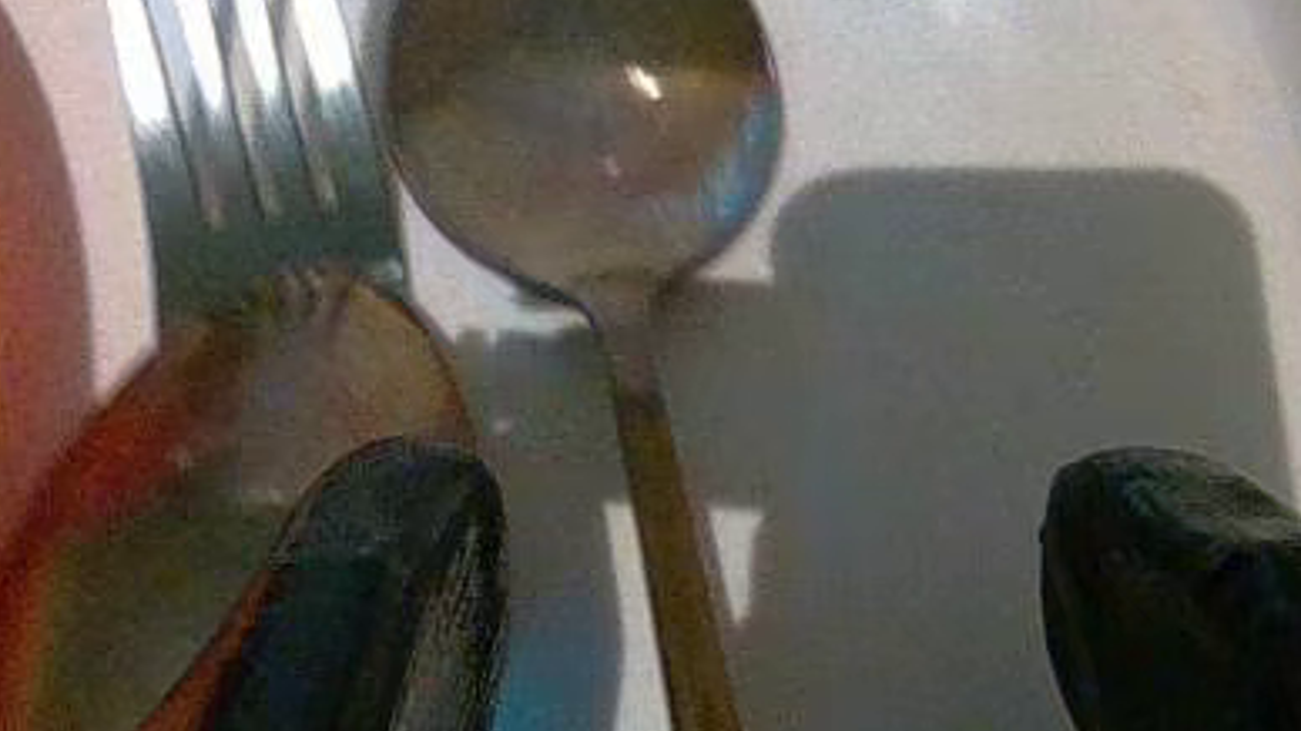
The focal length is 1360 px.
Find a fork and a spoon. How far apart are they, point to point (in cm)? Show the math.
Fork: at (263, 172), depth ≈ 13.2 cm
Spoon: at (585, 105), depth ≈ 13.2 cm
Gap in the image plane ≈ 3.2 cm
Depth gap = 13.2 - 13.2 = 0.0 cm
Distance = √(gap in the image plane² + depth gap²) = √(3.2² + 0.0²) = 3.2 cm
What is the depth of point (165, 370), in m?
0.117
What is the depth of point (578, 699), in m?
0.116
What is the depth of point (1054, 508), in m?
0.098
